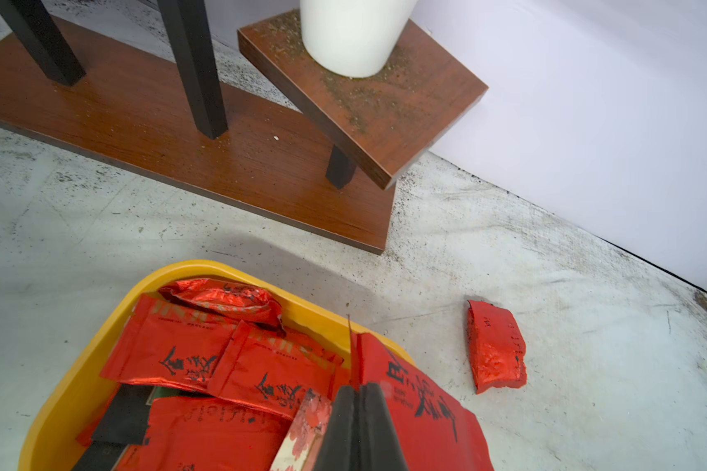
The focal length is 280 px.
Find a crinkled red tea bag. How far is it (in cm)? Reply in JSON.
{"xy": [239, 301], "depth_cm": 21.5}
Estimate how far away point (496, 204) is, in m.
0.430
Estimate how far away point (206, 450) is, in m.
0.177
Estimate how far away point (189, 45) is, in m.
0.230
